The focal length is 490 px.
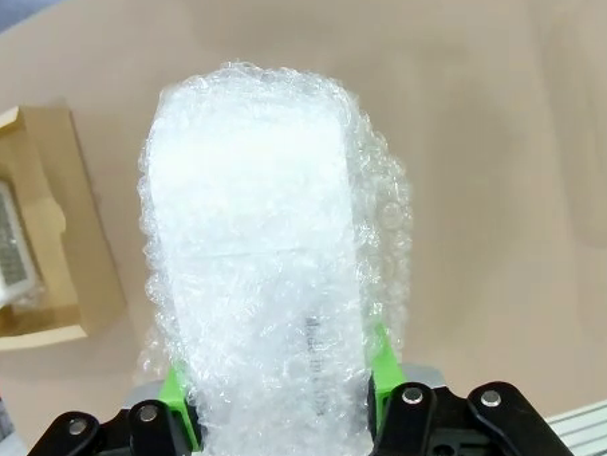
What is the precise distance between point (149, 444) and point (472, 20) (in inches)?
17.91

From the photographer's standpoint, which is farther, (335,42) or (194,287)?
(335,42)

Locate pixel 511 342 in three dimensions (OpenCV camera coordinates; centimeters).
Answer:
(22.1, 12.3, 47.8)

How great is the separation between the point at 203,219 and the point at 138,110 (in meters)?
0.425

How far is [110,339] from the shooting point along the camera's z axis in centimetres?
55.0

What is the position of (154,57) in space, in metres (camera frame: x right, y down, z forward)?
(-0.156, -0.180, 0.477)

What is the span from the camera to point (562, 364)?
0.473m

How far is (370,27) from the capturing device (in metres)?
0.441

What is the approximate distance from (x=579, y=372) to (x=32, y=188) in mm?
672

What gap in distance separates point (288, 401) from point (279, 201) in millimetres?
55

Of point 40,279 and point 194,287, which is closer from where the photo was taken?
point 194,287

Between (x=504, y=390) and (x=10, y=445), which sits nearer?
(x=504, y=390)

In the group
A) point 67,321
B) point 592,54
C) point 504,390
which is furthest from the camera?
point 67,321

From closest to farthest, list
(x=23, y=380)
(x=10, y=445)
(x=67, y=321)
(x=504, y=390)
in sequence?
(x=504, y=390), (x=67, y=321), (x=23, y=380), (x=10, y=445)

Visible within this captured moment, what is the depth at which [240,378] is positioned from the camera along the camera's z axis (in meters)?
0.124

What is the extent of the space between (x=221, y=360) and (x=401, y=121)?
1.235 feet

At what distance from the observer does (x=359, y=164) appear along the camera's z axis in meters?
0.116

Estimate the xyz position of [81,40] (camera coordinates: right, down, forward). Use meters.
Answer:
(-0.252, -0.211, 0.486)

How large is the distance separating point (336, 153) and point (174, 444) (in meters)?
0.076

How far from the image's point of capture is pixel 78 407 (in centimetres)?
58.0

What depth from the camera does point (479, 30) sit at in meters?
0.425

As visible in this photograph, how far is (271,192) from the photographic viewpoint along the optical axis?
0.112m

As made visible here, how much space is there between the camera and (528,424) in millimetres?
98
